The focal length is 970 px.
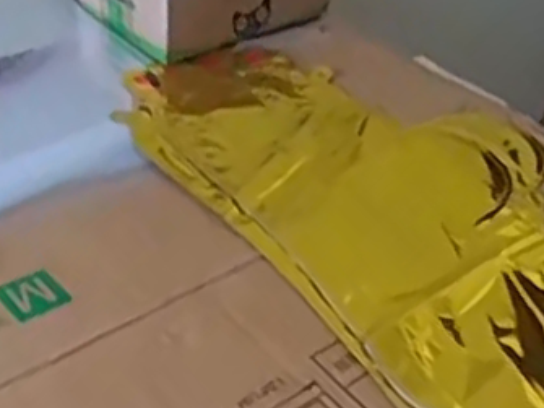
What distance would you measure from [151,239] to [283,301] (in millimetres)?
90

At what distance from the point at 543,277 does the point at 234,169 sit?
0.209 m

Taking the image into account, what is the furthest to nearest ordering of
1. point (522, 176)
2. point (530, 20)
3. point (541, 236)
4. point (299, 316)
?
point (530, 20), point (522, 176), point (541, 236), point (299, 316)

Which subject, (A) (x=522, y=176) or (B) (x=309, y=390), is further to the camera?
(A) (x=522, y=176)

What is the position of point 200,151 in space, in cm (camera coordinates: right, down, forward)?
(-5.0, -3.6, 66.6)

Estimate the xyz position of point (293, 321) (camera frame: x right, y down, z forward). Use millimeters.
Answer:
(12, 66, 551)

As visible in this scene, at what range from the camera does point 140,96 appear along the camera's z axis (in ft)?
2.346

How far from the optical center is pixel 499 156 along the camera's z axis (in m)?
0.714

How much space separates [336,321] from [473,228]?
0.148 m

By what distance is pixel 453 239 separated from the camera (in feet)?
2.112

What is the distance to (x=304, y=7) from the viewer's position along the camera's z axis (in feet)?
2.728

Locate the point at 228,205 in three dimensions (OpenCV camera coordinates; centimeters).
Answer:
(-2.8, 0.1, 61.9)

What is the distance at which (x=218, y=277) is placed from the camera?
56.5cm

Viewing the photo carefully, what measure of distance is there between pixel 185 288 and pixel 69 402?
9.9 centimetres

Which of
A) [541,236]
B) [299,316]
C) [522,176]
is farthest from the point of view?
[522,176]

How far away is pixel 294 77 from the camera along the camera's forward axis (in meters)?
0.767

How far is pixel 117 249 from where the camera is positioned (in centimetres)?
57.6

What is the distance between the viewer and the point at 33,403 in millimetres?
483

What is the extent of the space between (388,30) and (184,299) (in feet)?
2.963

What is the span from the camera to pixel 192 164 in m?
0.649

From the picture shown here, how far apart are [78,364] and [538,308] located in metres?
0.270

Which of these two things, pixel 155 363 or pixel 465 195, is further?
pixel 465 195

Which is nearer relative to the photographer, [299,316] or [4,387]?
[4,387]
